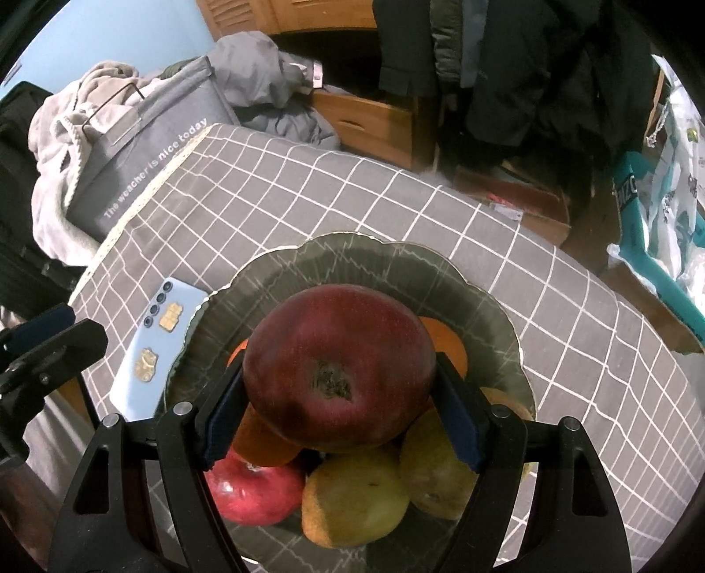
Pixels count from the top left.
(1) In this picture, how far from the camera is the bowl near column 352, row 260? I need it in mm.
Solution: Approximately 224mm.
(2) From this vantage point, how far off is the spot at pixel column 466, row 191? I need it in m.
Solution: Roughly 0.549m.
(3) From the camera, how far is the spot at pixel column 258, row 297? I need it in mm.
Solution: 216mm or so.
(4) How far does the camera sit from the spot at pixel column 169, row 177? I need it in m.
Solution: Maybe 0.322m.
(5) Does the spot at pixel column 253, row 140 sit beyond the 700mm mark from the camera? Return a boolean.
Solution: False
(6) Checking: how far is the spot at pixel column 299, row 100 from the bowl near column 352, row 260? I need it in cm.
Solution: 67.7cm or so.
